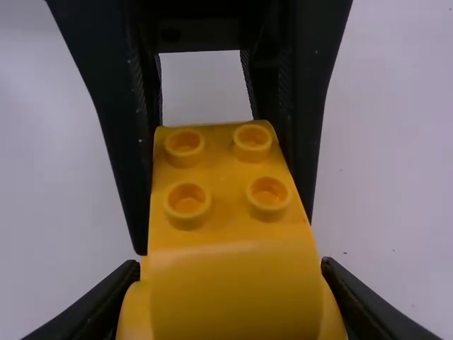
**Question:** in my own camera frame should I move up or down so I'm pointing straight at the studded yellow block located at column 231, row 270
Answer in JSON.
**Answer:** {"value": "up"}

